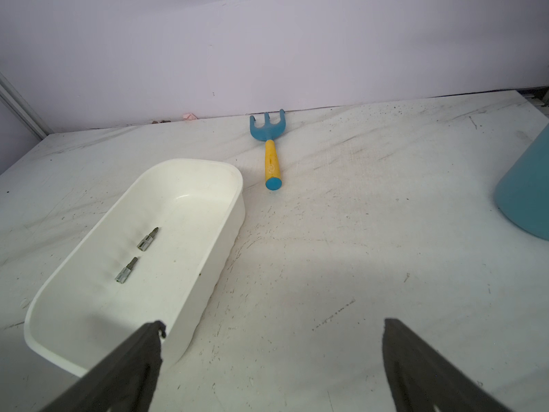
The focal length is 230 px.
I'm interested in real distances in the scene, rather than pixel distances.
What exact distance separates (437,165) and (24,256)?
0.65 m

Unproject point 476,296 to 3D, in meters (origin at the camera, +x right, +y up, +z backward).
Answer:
(0.200, -0.084, -0.235)

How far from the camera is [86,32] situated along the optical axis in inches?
17.53

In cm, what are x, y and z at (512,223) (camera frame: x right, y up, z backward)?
(27.8, -1.9, -27.7)

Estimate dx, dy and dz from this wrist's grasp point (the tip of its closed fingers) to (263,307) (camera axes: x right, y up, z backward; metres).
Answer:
(-0.011, -0.056, -0.161)

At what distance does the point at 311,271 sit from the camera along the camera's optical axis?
0.28 metres

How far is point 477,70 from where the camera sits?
42.2 cm

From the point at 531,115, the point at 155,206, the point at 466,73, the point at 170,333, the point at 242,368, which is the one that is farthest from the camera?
the point at 466,73

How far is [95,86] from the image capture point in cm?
52.4

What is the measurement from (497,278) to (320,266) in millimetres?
176

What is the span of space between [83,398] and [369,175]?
367mm

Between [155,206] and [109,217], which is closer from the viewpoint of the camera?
[109,217]

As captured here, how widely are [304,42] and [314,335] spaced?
438 millimetres

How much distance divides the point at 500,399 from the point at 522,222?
0.575 ft

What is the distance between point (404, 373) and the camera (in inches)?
3.26

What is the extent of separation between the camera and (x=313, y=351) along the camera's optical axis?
0.23 m

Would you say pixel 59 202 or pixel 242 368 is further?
pixel 59 202

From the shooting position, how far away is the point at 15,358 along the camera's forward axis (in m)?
0.26

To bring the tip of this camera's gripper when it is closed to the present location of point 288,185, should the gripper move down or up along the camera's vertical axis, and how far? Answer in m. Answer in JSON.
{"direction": "up", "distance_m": 0.080}

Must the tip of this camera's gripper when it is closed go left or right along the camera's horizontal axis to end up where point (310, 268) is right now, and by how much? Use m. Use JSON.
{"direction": "right", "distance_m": 0.044}

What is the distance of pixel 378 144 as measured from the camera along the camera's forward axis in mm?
399

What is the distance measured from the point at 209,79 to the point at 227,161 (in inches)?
7.30

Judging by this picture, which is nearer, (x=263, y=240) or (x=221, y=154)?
(x=263, y=240)

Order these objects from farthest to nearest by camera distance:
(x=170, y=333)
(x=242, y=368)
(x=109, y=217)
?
1. (x=109, y=217)
2. (x=242, y=368)
3. (x=170, y=333)

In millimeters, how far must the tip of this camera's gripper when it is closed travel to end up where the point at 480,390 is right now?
65

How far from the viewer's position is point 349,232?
11.82 inches

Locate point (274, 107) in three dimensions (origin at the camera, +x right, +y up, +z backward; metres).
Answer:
(0.000, 0.204, -0.508)
